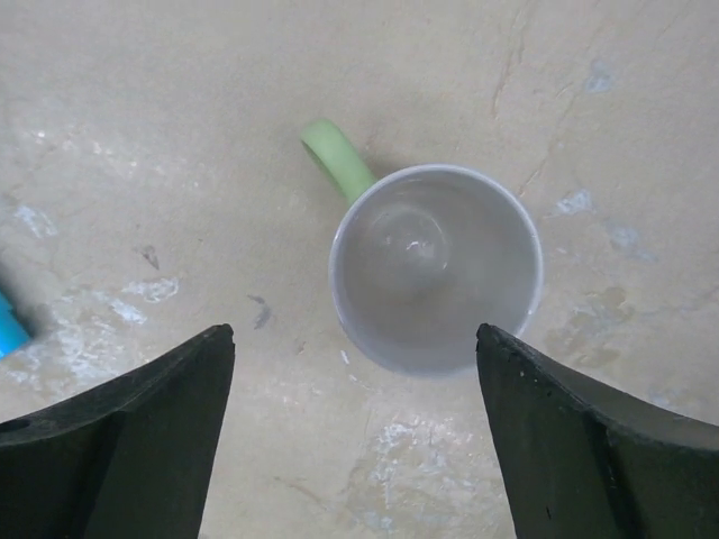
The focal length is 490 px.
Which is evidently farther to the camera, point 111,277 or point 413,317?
point 111,277

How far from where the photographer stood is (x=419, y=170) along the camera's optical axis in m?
0.178

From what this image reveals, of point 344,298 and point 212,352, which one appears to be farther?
point 344,298

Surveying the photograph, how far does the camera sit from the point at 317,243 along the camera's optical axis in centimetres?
28.0

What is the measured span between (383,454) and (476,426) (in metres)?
0.060

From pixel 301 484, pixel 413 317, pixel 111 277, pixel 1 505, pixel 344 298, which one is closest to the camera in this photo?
pixel 1 505

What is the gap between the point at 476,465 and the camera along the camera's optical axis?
11.94 inches

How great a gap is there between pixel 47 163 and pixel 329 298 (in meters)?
0.174

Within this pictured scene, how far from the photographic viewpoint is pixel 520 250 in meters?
0.194

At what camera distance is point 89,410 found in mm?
88

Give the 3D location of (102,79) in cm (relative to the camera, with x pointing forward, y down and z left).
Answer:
(26.3, -10.3, 13.9)

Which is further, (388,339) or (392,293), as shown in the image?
(392,293)

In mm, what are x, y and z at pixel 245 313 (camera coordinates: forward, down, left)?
(284, 26, 66)

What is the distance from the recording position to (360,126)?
10.73 inches

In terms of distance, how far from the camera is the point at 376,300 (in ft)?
0.907

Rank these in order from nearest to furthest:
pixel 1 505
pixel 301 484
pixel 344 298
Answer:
pixel 1 505, pixel 344 298, pixel 301 484

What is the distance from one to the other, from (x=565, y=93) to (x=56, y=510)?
0.293 metres

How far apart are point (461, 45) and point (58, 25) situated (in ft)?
0.711

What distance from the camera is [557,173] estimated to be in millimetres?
281

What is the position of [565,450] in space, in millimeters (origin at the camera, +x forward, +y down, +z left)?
(95, 36, -41)

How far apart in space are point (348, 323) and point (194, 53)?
0.590ft

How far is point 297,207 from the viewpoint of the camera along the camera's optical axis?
0.277 m

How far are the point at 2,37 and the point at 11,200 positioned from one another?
0.086 m
